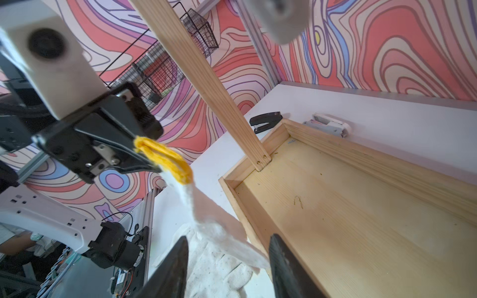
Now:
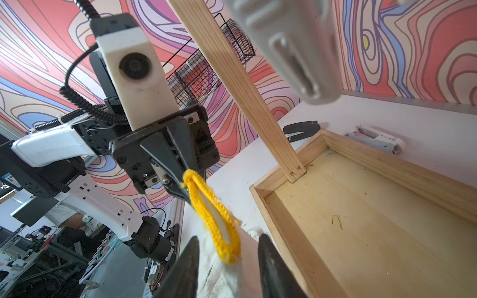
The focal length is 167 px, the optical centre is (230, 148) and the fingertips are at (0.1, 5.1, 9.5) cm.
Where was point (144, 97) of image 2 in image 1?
[65, 79]
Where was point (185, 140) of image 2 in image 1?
[125, 116]
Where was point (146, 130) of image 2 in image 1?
[77, 114]
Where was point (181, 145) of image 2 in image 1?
[122, 120]
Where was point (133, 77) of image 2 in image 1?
[47, 56]
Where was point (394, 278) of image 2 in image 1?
[344, 243]
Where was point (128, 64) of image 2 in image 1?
[37, 42]
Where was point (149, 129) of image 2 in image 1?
[79, 113]
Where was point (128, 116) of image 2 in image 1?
[47, 103]
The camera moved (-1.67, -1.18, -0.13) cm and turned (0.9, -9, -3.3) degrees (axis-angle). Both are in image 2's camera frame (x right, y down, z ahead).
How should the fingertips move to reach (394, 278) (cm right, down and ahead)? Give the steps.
In image 1: (344, 243)
Lens distortion: small
With the camera's turn undone = (344, 243) rotated by (-0.9, 9, 3.3) degrees = (382, 268)
Shift in x = 382 - 394 = -12 px
Pixels from centre = 382 - 230 = 152 px
Depth = (focal length · move right - pixels from centre · move ahead) / shift = (167 · (-1.67) - 152 · (-0.13)) / (-12) = (-278.89 - (-19.76)) / (-12) = -259.13 / (-12) = 21.6 cm
Right of the camera ≈ 21.3 cm
Down from the camera ≈ 15.6 cm
From the fingertips = (right, down, depth) - fingertips = (21.3, 15.6, 21.6) - (0.1, 5.1, 9.5) = (21.2, 10.5, 12.1) cm
Between the fingers? no
